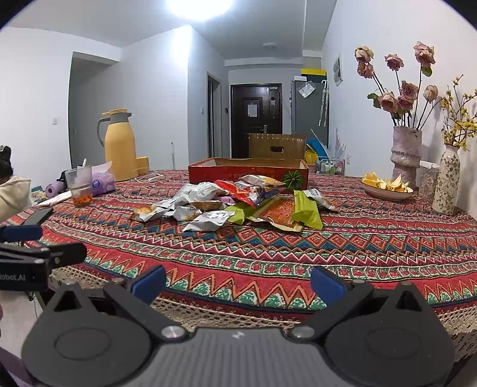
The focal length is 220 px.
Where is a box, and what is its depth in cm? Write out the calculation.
Position in the image: (214, 168)
Endpoints: (188, 168), (308, 175)
Apparent span = √((308 − 188)² + (175 − 168)²) = 120 px
Physical span ≈ 32.8 cm
Distance from the camera = focal length × physical span / apparent span = 220 × 32.8 / 120 = 60.1 cm
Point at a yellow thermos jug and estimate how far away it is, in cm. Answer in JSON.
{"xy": [119, 145], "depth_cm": 78.1}
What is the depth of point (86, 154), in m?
3.42
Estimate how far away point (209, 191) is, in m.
0.46
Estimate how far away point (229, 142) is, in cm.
494.0
